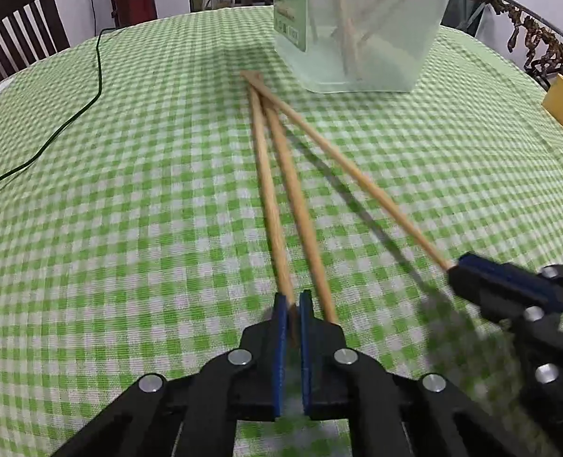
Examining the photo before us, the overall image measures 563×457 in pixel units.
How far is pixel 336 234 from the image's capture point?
0.155m

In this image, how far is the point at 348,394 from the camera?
67 millimetres

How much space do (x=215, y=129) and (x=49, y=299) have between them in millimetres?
163

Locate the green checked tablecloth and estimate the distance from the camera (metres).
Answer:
(106, 204), 0.160 metres

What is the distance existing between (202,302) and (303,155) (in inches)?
4.48

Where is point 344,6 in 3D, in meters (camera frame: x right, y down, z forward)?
(0.047, -0.171, 0.170)

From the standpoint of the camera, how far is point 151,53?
11.57 inches

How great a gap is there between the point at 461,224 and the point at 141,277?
0.638ft

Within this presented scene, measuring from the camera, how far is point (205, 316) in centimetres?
12.7

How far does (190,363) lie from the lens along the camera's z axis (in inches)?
4.49

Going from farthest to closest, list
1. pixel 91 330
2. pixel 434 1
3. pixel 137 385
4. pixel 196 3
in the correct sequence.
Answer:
pixel 196 3, pixel 434 1, pixel 91 330, pixel 137 385

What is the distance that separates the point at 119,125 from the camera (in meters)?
0.205

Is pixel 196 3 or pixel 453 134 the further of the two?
pixel 196 3

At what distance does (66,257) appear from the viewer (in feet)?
0.452

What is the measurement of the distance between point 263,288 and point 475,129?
258mm

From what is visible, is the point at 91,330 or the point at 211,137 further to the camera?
the point at 211,137

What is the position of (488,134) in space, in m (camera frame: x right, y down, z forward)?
(0.209, -0.096, 0.226)

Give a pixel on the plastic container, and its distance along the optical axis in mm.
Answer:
(360, 7), 171 mm

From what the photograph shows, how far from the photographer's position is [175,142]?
0.631ft
